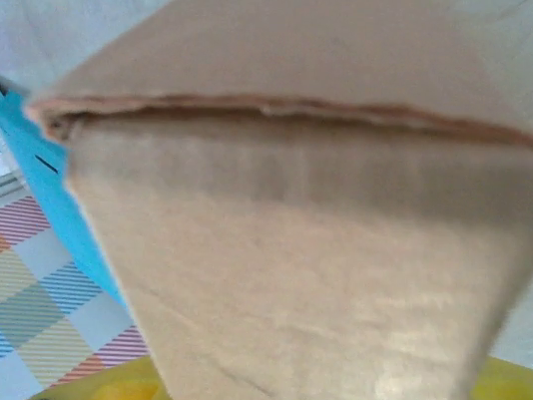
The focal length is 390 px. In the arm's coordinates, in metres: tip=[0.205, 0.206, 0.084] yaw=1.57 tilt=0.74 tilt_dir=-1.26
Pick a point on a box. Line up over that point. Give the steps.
Box: at (309, 246)
Where the gripper would land: (450, 208)
Gap right in the picture ≈ 0.012 m, ignoring height (the point only appears left of the landing spot because of the viewpoint)
Gap up in the picture ≈ 0.053 m, ignoring height (the point only appears below the landing spot because of the viewpoint)
Picture right, in the arm's axes = (cos(yaw), sin(yaw)) = (cos(1.57), sin(1.57)) = (0.001, 1.000)
Picture up, in the arm's axes = (-sin(yaw), cos(yaw)) = (-1.000, 0.001)
Move = gap right × picture right + gap up × picture up = 0.012 × (0.001, 1.000) + 0.053 × (-1.000, 0.001) = (-0.053, 0.012) m
New position = tip + move = (0.205, 0.206) + (-0.053, 0.012) = (0.152, 0.218) m
Distance to move = √((-0.053)² + 0.012²) = 0.054 m
Lined up before the move (within 0.02 m)? 0.054 ≥ 0.02, so no
